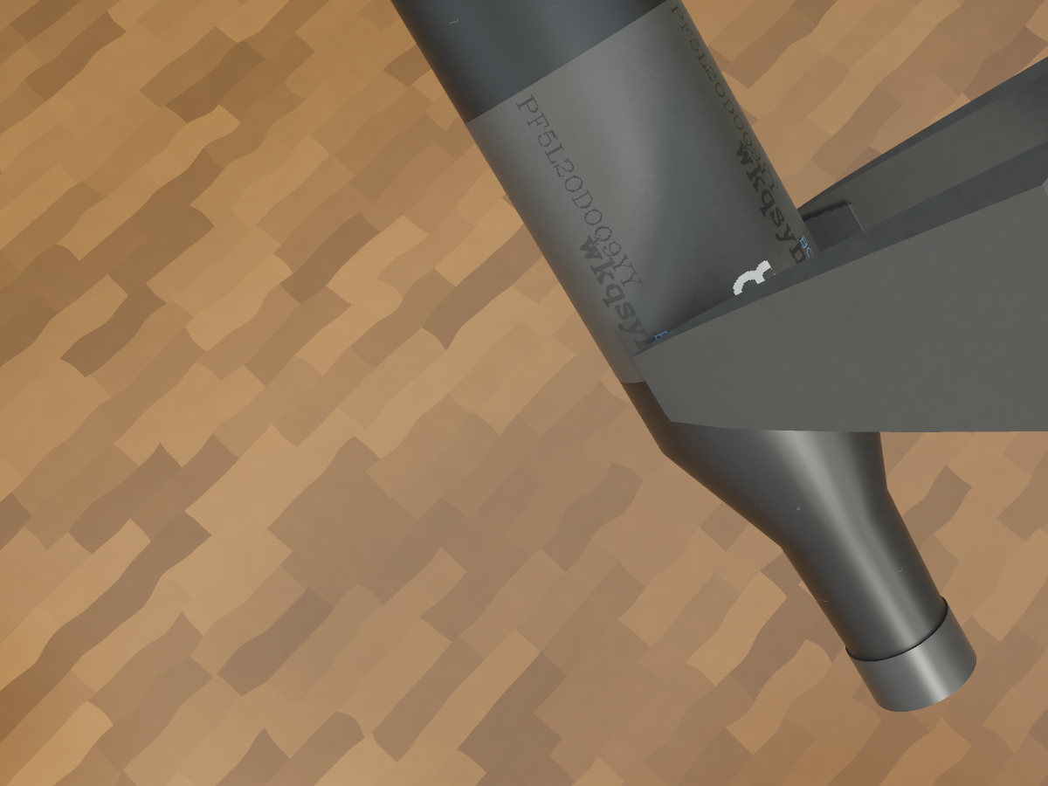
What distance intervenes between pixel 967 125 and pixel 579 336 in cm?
124.4

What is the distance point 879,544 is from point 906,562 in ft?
0.036

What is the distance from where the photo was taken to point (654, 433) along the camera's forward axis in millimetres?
343

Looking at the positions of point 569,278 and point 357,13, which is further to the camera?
point 357,13

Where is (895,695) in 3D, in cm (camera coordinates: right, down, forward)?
(9.9, 8.0, 35.7)

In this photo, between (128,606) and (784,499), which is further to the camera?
(128,606)

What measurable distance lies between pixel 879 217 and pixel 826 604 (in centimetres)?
10.2

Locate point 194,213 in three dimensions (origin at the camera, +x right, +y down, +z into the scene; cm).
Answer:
(-39.3, -21.4, 160.3)

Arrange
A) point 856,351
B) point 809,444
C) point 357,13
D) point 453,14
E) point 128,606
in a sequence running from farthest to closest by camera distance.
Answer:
1. point 357,13
2. point 128,606
3. point 809,444
4. point 453,14
5. point 856,351

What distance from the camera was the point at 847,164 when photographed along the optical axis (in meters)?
1.634

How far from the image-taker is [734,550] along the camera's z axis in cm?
146.9

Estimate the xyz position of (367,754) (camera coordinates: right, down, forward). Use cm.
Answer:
(-16.2, 37.4, 139.2)

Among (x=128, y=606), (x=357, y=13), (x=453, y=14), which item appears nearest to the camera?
(x=453, y=14)

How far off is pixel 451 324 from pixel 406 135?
25.6 cm

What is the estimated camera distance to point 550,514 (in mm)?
1481

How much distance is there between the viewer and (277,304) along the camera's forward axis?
5.130ft

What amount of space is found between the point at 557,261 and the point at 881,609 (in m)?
0.123

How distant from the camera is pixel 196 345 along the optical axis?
1.545 metres

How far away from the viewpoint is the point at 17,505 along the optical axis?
1.479m

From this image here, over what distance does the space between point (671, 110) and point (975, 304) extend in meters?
0.098

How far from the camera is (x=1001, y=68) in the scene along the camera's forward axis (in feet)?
5.519

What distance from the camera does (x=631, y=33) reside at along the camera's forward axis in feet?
0.989

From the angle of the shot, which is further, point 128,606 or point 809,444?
point 128,606
